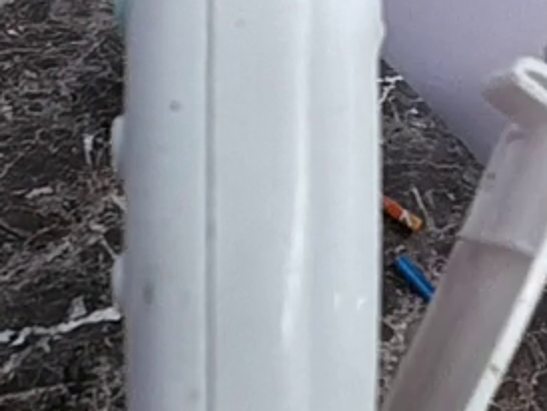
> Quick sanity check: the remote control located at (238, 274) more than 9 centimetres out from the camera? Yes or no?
No
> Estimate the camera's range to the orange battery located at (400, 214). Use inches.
19.0 inches, roughly.
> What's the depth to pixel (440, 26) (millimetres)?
Approximately 703 millimetres.
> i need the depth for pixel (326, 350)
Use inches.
Approximately 1.8 inches.
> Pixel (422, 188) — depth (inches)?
About 21.3 inches.
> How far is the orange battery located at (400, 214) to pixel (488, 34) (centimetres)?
About 29.7 centimetres apart.
